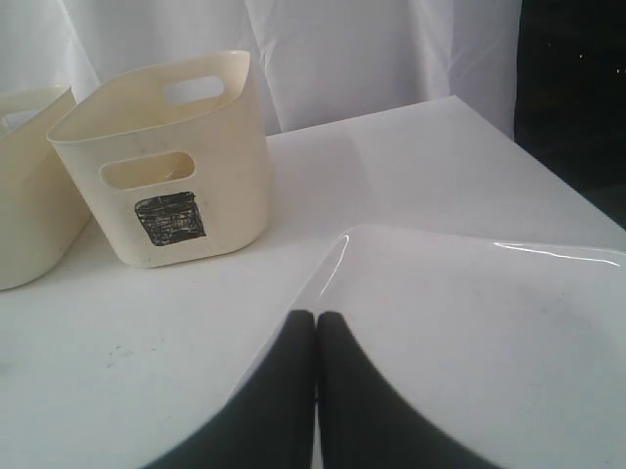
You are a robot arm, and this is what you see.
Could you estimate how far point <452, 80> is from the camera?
74.8 centimetres from the camera.
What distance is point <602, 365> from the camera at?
The camera is 30.8 centimetres from point <602, 365>.
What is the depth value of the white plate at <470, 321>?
Roughly 35.7 centimetres from the viewpoint.
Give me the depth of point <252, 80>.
Its depth is about 48.7 centimetres.
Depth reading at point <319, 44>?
Looks like 71.3 centimetres.
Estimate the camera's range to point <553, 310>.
Roughly 35.4 centimetres.
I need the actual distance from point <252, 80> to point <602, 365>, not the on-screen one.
Close to 38.0 centimetres.
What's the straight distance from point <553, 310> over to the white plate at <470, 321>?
roughly 5.9 centimetres
